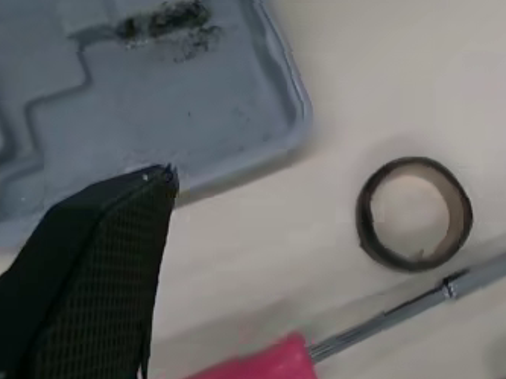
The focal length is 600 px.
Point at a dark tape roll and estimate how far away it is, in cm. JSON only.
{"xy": [424, 169], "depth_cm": 22.9}
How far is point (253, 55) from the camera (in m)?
0.223
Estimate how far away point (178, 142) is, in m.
0.210
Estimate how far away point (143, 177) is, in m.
0.088
